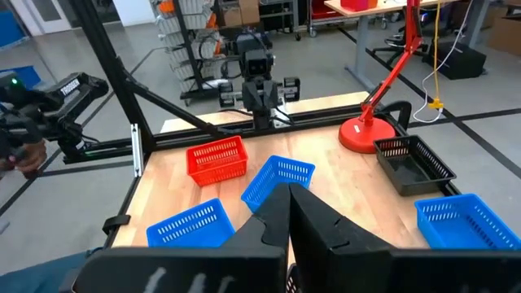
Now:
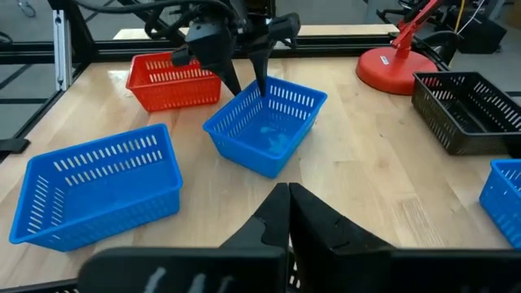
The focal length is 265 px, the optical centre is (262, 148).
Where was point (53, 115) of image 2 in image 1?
[138, 195]
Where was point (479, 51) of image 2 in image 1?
[465, 76]
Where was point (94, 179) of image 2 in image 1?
[177, 237]
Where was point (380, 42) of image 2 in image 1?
[356, 111]
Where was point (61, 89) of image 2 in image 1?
[138, 176]
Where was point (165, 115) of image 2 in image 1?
[212, 188]
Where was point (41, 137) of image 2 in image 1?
[135, 212]
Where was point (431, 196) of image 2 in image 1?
[387, 226]
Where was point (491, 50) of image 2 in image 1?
[476, 73]
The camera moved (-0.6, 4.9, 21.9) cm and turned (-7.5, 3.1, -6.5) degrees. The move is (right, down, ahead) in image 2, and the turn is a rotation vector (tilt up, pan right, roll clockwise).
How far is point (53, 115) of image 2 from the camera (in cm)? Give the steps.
Same point in image 1: (138, 195)
Lens distortion: small
Without the rotation = (138, 195) rotated by (7.5, -3.1, 6.5) degrees = (119, 145)
Disparity in x = 119 - 53 = 66 px
Pixels from centre = 119 - 262 = -143 px
Depth = (focal length × move right - pixels from centre × move ahead) / disparity = (265 × (-0.6) - (-143) × 21.9) / 66 = (-159 - (-3131.7)) / 66 = 2972.7 / 66 = 45.0 cm
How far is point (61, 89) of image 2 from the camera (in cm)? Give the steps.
Same point in image 1: (138, 176)
Lens distortion: small
Without the rotation = (138, 176) rotated by (7.5, -3.1, 6.5) degrees = (120, 126)
Disparity in x = 120 - 61 = 59 px
Pixels from centre = 120 - 262 = -142 px
Depth = (focal length × move right - pixels from centre × move ahead) / disparity = (265 × (-0.6) - (-142) × 21.9) / 59 = (-159 - (-3109.8)) / 59 = 2950.8 / 59 = 50.0 cm
